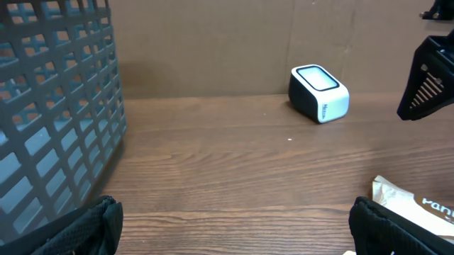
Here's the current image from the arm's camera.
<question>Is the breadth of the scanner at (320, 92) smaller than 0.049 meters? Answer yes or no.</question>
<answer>No.</answer>
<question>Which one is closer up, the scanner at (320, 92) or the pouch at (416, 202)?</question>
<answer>The pouch.</answer>
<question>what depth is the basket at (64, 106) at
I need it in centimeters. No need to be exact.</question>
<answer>Around 22 centimeters.</answer>
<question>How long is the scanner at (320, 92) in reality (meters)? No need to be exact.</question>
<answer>Around 0.14 meters.</answer>
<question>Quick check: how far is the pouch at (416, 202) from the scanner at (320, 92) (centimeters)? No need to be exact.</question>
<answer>Around 26 centimeters.</answer>
